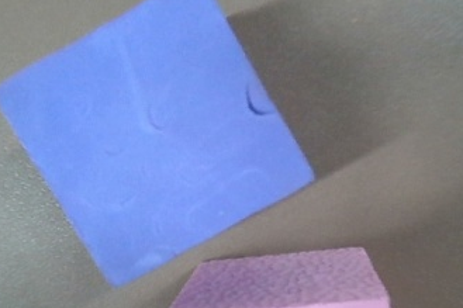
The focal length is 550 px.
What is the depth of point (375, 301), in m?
0.139
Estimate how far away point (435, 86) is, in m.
0.191
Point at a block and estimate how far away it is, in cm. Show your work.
Pixel: (158, 139)
Edge pixels: (95, 32), (211, 236)
Span in pixels = √((211 − 95)² + (236 − 32)²) = 235 px
Actual span ≈ 5.7 cm
Depth = focal length × actual span / span in pixels = 550 × 5.7 / 235 = 13.3 cm
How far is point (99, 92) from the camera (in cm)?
13.2
